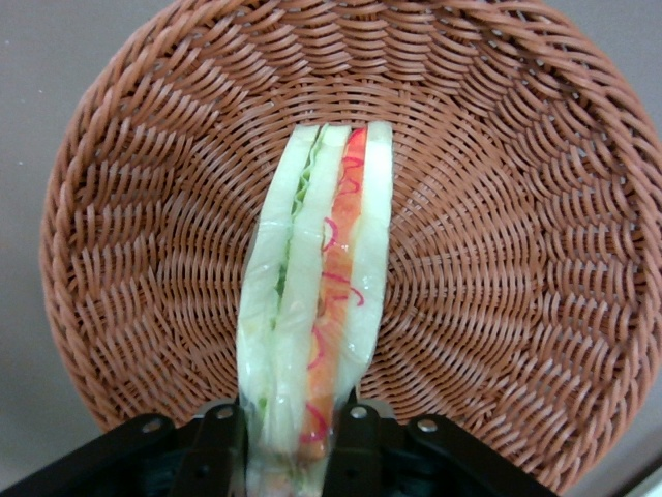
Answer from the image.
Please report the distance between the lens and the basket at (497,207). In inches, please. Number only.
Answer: 8.3
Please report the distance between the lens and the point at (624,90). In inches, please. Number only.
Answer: 6.1
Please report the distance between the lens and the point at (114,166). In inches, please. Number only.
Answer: 7.5
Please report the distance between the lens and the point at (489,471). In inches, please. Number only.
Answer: 3.6
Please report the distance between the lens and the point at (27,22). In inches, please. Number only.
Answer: 8.6
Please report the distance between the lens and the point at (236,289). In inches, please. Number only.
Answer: 9.0
